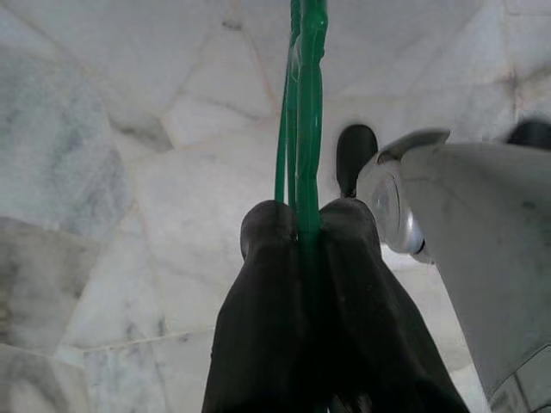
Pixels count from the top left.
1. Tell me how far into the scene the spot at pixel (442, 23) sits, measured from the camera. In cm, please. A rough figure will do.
54 centimetres
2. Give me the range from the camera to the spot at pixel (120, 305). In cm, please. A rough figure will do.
72 centimetres
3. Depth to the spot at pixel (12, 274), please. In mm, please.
709 millimetres
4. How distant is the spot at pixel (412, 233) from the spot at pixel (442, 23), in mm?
435 millimetres
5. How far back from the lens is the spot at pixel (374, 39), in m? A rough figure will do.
0.55 metres
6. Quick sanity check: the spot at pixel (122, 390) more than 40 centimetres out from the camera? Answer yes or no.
yes
